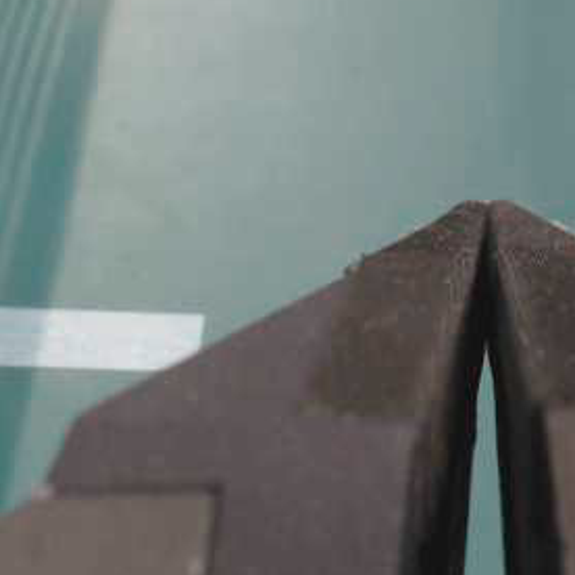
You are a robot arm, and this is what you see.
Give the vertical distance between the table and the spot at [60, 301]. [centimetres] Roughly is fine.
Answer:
0 centimeters.
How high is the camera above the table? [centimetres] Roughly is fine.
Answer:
26 centimeters.
